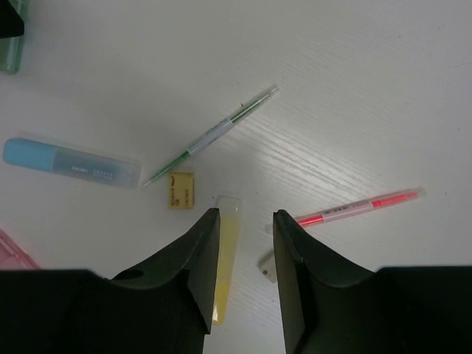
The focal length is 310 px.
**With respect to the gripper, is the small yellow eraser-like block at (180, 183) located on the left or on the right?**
left

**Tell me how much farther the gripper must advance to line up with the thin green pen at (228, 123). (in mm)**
~136 mm

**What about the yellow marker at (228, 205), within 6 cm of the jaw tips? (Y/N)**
N

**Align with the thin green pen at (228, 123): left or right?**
left

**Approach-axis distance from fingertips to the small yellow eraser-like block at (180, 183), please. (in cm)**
~9.2 cm

